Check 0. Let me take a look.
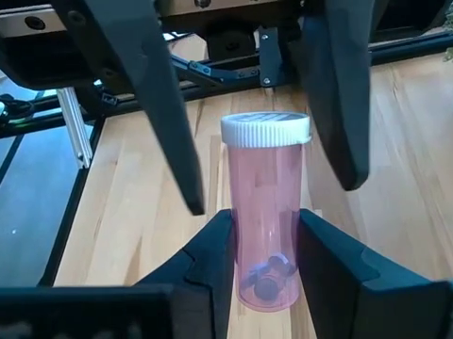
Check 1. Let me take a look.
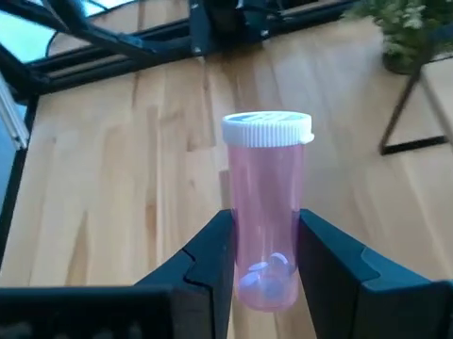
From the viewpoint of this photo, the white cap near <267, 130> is 8 cm away.
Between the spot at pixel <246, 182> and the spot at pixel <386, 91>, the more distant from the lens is the spot at pixel <386, 91>.
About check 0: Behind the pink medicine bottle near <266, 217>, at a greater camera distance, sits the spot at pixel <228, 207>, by 30 cm.
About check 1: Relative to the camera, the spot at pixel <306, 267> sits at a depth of 9 cm.
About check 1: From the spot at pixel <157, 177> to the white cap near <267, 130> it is 35 cm.
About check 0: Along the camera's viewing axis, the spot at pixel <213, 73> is 49 cm out.
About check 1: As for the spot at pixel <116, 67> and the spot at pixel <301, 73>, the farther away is the spot at pixel <116, 67>.
